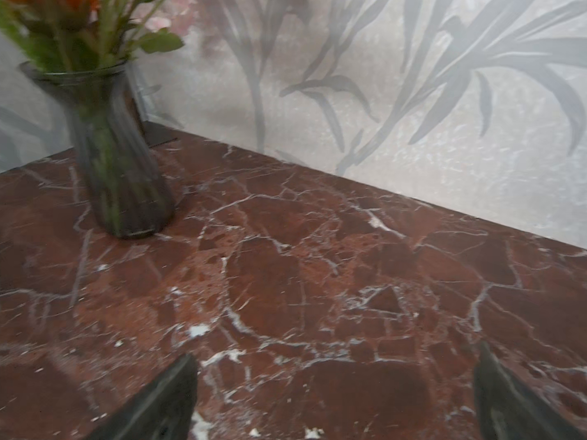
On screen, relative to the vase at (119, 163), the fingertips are lower.
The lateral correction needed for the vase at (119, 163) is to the left.
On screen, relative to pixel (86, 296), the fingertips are lower.
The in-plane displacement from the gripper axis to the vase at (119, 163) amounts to 28.4 centimetres to the left and 2.6 centimetres down.
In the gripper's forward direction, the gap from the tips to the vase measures 28.5 centimetres.
